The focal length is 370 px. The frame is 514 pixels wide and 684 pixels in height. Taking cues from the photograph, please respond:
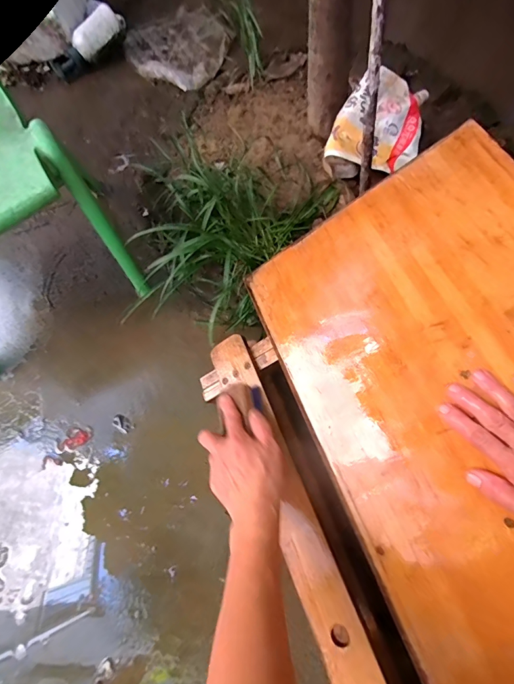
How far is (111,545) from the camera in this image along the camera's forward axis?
1.686 ft

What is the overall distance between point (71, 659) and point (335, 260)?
1.999 ft

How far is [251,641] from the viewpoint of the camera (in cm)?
26.5

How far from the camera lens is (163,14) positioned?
39.35 inches

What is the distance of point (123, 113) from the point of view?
2.855 feet

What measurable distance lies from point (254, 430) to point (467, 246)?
320 mm

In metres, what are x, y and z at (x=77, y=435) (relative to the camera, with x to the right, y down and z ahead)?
(-0.278, 0.147, 0.583)

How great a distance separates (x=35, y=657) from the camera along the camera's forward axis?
1.550 feet

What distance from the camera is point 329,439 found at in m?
0.44

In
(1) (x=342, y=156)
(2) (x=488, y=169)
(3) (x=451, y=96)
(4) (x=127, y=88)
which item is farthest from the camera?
(4) (x=127, y=88)

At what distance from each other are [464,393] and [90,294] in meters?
0.61

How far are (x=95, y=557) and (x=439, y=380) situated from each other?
1.647 ft

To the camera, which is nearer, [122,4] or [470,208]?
[470,208]

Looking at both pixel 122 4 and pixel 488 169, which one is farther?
pixel 122 4

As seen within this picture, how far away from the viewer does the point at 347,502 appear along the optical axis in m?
0.42

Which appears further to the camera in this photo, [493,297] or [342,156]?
[342,156]

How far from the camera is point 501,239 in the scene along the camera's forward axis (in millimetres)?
402

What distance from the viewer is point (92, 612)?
1.592 ft

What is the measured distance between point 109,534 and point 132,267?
1.329 ft

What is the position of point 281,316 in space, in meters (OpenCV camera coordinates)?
(0.033, -0.034, 0.511)

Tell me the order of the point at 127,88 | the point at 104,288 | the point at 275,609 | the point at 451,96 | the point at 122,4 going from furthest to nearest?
the point at 122,4
the point at 127,88
the point at 451,96
the point at 104,288
the point at 275,609

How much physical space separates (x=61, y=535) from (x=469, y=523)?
521mm

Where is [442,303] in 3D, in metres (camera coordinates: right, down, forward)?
(0.207, -0.042, 0.418)
